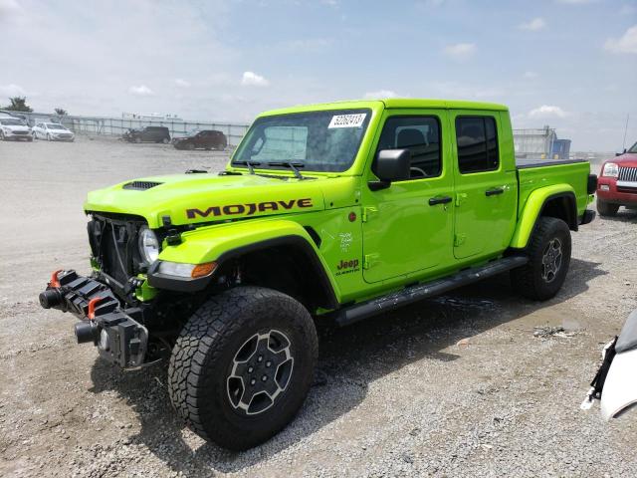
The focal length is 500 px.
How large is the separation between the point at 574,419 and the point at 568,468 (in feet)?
1.75

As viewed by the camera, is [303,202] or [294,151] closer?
[303,202]

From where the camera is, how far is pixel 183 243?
2729mm

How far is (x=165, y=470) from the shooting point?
2674mm

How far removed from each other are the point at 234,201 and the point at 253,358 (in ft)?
2.99

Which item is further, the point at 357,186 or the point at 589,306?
the point at 589,306

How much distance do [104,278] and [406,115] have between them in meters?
2.51

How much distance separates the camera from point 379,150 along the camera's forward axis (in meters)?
3.62

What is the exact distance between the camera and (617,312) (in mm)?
5039

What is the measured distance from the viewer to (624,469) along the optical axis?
8.66 ft

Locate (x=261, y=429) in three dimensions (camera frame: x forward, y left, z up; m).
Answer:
(2.84, 0.32, -1.08)

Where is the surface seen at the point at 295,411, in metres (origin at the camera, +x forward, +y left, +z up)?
(3.03, 0.14, -1.04)

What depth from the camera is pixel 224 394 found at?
2.67 meters

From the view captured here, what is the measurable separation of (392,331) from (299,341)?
1735 millimetres

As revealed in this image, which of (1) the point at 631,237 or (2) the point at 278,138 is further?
(1) the point at 631,237

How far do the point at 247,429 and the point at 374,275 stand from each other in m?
1.41

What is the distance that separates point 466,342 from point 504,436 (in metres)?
1.38

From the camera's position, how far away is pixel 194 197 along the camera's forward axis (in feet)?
9.30

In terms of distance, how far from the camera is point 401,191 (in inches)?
147

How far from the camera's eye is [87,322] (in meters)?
2.90

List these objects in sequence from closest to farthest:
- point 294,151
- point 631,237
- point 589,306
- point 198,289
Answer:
point 198,289, point 294,151, point 589,306, point 631,237

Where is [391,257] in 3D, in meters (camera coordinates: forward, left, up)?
(3.72, -0.54, -0.14)

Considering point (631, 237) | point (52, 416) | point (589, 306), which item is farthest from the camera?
point (631, 237)
